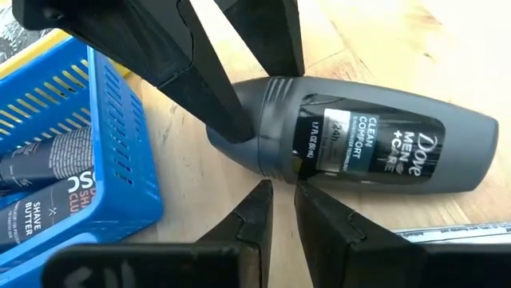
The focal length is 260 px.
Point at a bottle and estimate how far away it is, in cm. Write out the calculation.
Position in the image: (352, 136)
Endpoints: (252, 124), (493, 154)
Apparent size = √((493 − 252)² + (154 − 124)²) = 243 px
Real size ≈ 8.5 cm
Distance = focal length × real size / apparent size = 260 × 8.5 / 243 = 9.1 cm
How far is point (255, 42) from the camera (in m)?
0.122
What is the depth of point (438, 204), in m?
0.105
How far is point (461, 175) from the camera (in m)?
0.091
